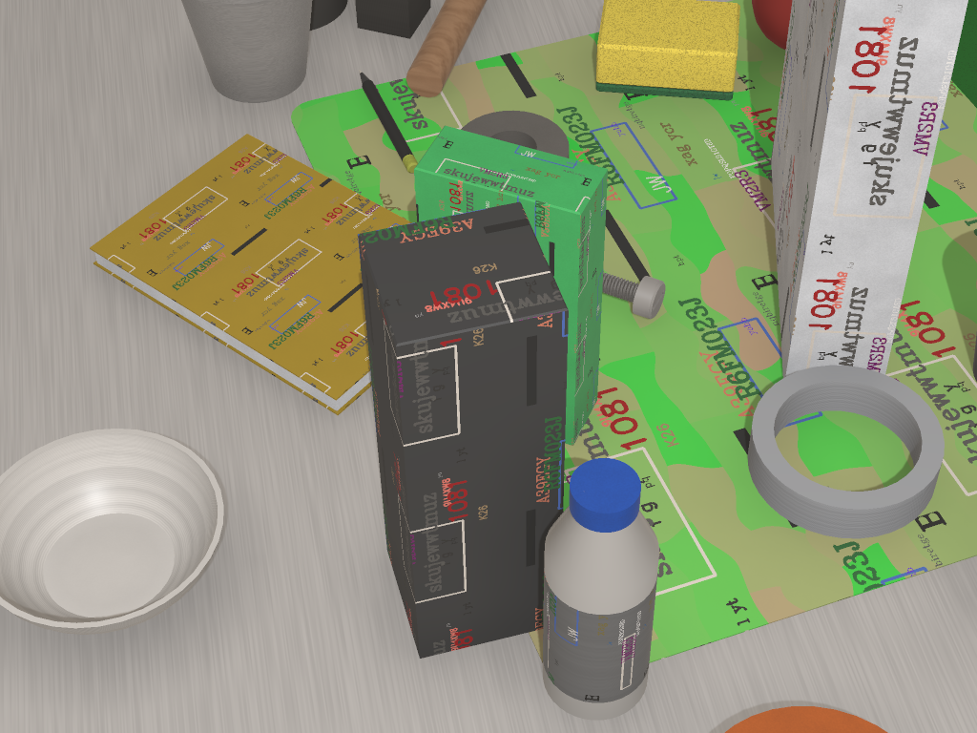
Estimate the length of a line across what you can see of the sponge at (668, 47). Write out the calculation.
Actual size ≈ 8.8 cm
Opposite edges: (597, 42), (736, 52)
Size in pixels = √((736 - 597)² + (52 - 42)²) = 139 px
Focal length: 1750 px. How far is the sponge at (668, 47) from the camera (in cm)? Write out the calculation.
Distance from the camera = focal length × actual size / size in pixels = 1750 × 8.8 / 139 = 110.8 cm
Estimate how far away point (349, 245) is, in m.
1.026
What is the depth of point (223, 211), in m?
1.049
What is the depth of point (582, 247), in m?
0.834
